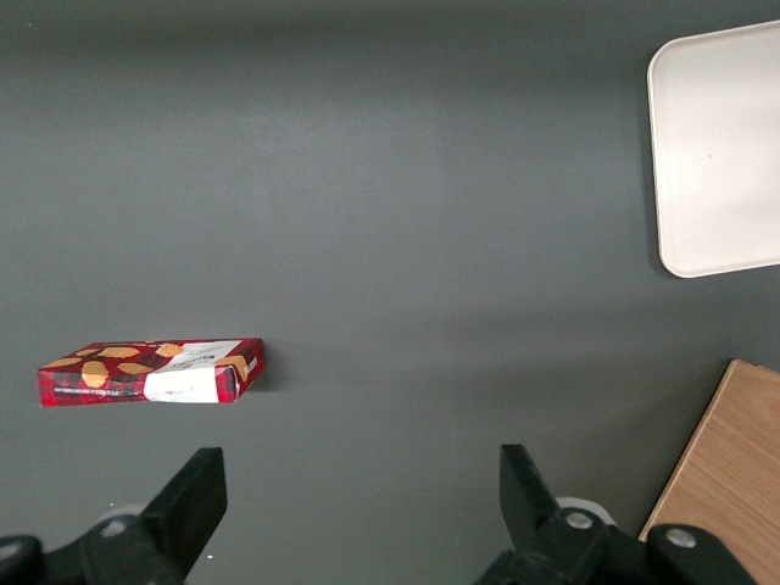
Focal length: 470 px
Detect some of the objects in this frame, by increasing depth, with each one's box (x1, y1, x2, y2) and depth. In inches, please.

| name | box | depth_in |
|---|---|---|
| red cookie box | [37, 338, 264, 407] | 18.0 |
| brown wooden board | [641, 361, 780, 585] | 20.2 |
| white tray | [648, 21, 780, 278] | 20.7 |

